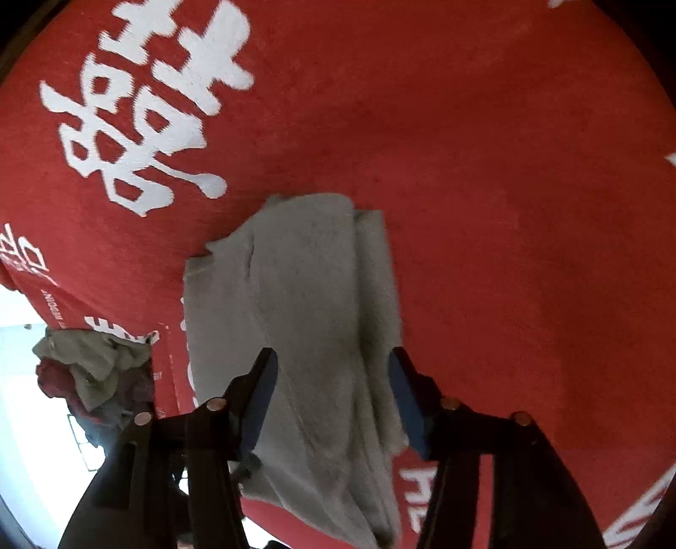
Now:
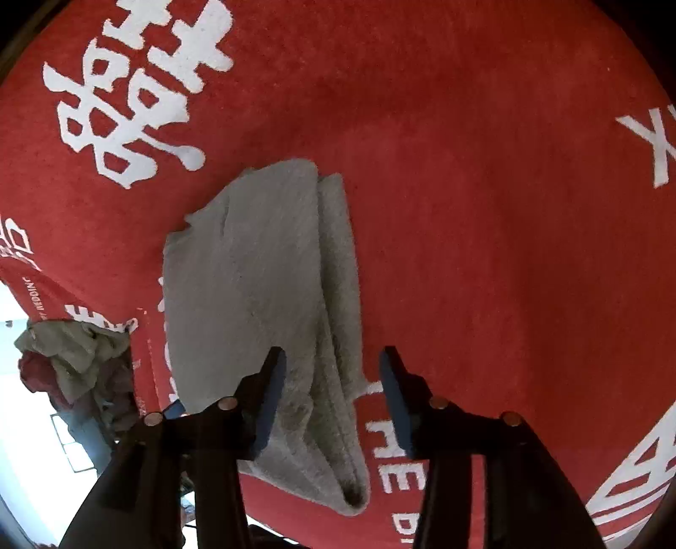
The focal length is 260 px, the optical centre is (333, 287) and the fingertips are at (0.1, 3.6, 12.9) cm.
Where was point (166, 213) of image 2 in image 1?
[185, 240]
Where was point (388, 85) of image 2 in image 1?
[426, 111]
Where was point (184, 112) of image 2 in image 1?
[200, 137]
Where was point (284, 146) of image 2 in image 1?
[316, 175]
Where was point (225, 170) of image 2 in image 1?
[249, 200]
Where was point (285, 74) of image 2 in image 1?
[317, 92]
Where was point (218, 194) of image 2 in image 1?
[242, 224]
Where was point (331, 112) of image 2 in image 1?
[370, 137]
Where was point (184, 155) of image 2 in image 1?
[203, 183]
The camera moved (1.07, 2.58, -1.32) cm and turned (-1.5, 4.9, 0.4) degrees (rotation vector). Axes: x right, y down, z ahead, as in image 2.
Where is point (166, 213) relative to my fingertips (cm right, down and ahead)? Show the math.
Match in image 1: (185, 240)
Lens distortion: too large to triangulate
Estimated depth ≈ 22.1 cm
Right of the camera ≈ -17.3 cm
Down from the camera ≈ -7.6 cm
From the fingertips = (right, down, depth) − fingertips = (-17.3, -7.6, 22.1) − (0.1, 3.6, 12.9) = (-17.4, -11.2, 9.2) cm
Between the fingers? no
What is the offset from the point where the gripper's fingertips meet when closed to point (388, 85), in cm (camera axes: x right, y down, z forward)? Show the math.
Match in image 1: (426, 111)
Lens distortion: too large to triangulate
Estimated depth ≈ 12.7 cm
Right of the camera ≈ 3.6 cm
Down from the camera ≈ -13.0 cm
From the fingertips = (right, down, depth) − fingertips = (3.6, -13.0, 12.7) − (0.1, 3.6, 12.9) = (3.5, -16.6, -0.2) cm
Between the fingers? no
